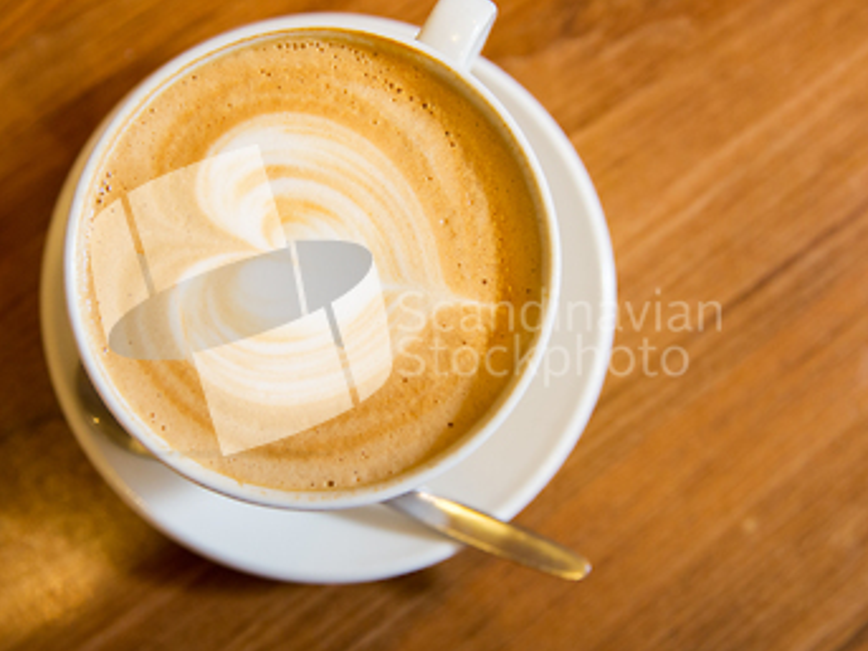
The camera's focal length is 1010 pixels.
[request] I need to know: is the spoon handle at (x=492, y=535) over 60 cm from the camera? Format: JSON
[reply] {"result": false}
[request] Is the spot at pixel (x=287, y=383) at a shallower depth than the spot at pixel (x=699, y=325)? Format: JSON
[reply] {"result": true}
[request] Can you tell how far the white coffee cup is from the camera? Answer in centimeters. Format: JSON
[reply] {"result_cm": 24.3}
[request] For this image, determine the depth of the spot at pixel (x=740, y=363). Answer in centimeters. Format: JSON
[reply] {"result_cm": 30.8}
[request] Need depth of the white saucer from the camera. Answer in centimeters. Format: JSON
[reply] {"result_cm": 27.3}
